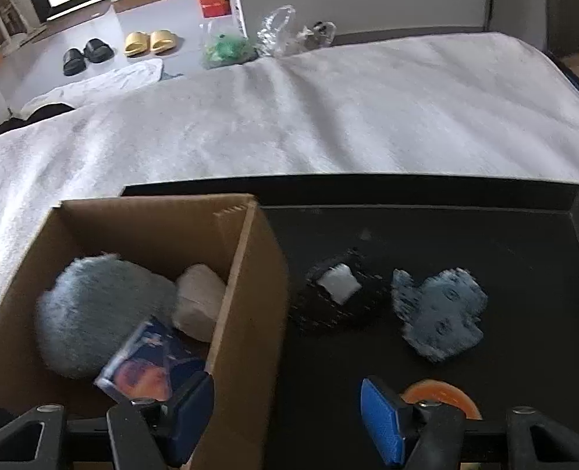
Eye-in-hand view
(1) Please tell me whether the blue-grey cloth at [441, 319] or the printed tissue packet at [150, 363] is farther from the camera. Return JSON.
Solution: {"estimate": "blue-grey cloth"}
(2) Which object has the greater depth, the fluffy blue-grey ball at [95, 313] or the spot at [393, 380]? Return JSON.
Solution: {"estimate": "spot at [393, 380]"}
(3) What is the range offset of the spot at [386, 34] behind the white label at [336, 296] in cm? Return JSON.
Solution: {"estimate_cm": 112.9}
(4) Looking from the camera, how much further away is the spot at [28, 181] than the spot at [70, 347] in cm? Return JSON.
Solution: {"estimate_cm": 27.1}
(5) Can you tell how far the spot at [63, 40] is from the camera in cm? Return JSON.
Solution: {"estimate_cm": 214.8}
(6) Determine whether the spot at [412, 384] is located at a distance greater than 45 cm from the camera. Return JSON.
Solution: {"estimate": false}
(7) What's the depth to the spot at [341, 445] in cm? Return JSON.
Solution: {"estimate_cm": 23.0}
